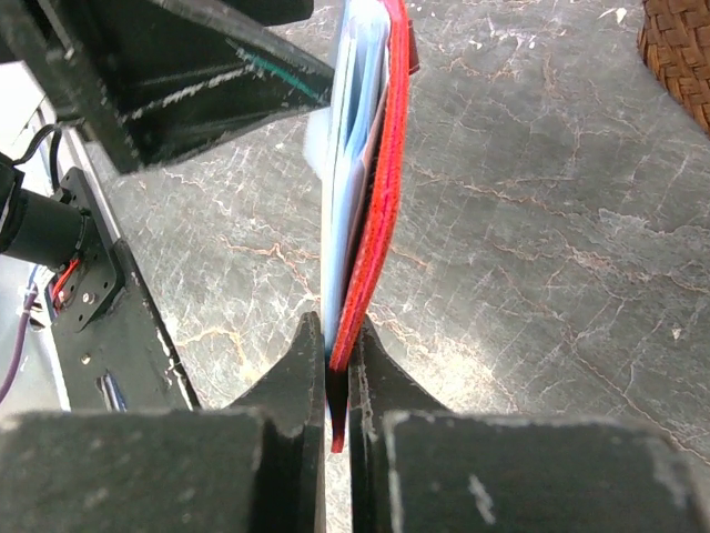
Any idea how far the spot at 489,67 is from the spot at 53,48, in inches? Format: JSON
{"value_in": 8.6}
Let me know the depth of the spot at 705,261. (in inches) Format: JSON
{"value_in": 7.6}
What's the spatial distance between the spot at 315,308 and the spot at 94,208, in inches? Format: JSON
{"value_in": 11.9}
Check if the spot at 489,67 is closer to camera than the spot at 702,38. Format: JSON
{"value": false}
Of the spot at 53,48 and the spot at 94,208, is the latter farther from the camera? Format: JSON
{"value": true}
Need depth of the spot at 407,177 from the camera. (in inches) Format: JSON
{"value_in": 11.1}
What is the distance between the camera and the spot at 315,308, in inches? Format: JSON
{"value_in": 11.4}
